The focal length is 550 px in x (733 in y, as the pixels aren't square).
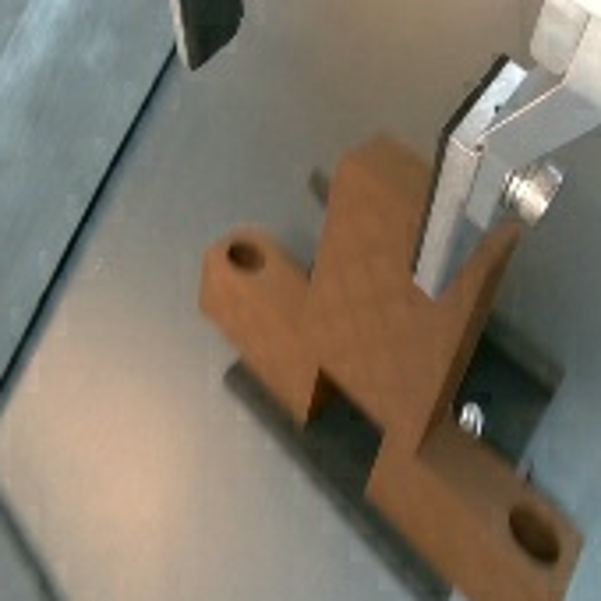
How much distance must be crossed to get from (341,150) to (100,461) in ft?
0.64

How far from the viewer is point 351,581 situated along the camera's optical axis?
0.27 meters

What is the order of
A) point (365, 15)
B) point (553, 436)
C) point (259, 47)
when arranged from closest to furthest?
point (553, 436), point (365, 15), point (259, 47)

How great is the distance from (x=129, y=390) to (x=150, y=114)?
0.13 meters

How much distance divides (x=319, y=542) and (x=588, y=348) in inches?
5.54

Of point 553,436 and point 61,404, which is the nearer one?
point 553,436

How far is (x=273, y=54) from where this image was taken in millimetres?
323

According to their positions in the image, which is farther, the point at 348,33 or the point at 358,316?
the point at 348,33

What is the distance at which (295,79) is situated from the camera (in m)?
0.32

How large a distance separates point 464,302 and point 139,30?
0.835 feet

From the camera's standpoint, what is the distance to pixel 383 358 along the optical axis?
0.21 meters

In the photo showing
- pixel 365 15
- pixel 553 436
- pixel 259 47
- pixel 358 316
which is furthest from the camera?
pixel 259 47

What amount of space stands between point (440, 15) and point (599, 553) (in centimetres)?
20.6

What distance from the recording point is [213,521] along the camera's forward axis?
296 mm

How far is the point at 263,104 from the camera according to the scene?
321 millimetres

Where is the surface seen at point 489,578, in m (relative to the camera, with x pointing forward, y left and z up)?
(0.210, -0.069, -0.076)

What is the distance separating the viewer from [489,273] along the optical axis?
0.18 meters

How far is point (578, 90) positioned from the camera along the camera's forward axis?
0.277 ft

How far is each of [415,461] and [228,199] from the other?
0.534ft

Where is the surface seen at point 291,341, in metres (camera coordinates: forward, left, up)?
(0.242, 0.004, -0.013)

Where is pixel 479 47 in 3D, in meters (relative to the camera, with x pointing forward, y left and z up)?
(0.280, -0.092, 0.098)

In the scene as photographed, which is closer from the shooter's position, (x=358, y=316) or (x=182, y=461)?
(x=358, y=316)

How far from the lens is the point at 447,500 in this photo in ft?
0.70
